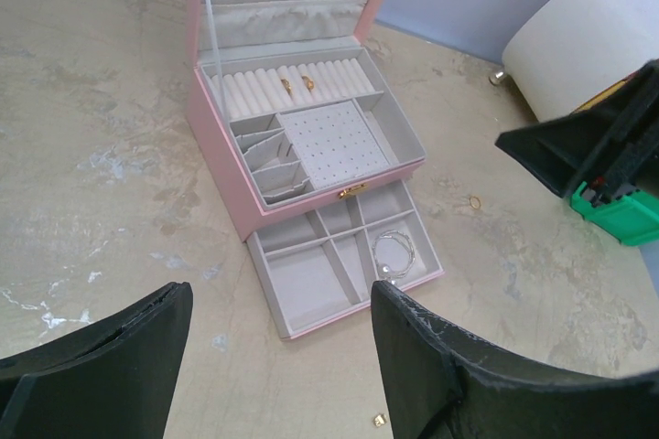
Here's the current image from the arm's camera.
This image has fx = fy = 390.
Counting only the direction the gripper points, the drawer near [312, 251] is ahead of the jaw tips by 19.9 cm.
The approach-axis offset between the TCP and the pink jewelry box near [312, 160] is 24.5 cm.
